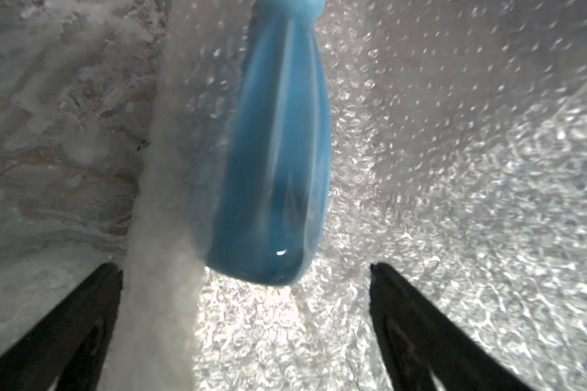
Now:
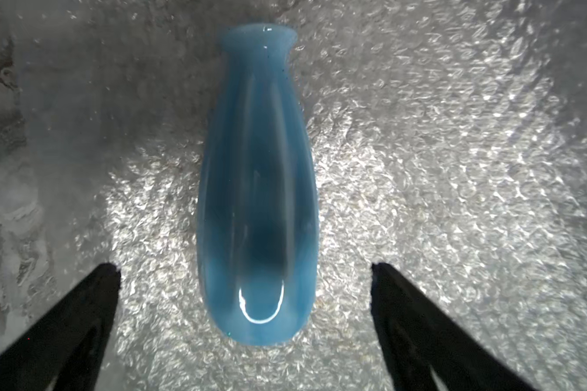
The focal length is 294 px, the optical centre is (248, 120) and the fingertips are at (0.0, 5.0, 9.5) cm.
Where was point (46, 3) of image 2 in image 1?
out of view
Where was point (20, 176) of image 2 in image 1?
out of view
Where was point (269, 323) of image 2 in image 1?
[285, 257]
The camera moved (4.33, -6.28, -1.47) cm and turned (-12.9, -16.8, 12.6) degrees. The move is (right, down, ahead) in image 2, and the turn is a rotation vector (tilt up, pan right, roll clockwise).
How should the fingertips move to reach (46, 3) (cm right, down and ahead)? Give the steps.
Same point in image 1: out of view, so can't triangulate
Depth ≈ 16.8 cm
Right of the camera ≈ -11.6 cm
Down from the camera ≈ -6.3 cm
Offset = (right, down, depth) − fingertips = (-11.6, -6.3, 16.8) − (0.0, 5.0, 9.5) = (-11.6, -11.3, 7.3) cm
Would the fingertips close on that exact spot? no
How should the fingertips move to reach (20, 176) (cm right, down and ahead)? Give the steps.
Same point in image 1: out of view, so can't triangulate
Depth ≈ 17.8 cm
Right of the camera ≈ -13.9 cm
Down from the camera ≈ 3.2 cm
Offset = (right, down, depth) − fingertips = (-13.9, 3.2, 17.8) − (0.0, 5.0, 9.5) = (-13.9, -1.8, 8.3) cm
Would the fingertips close on that exact spot? no
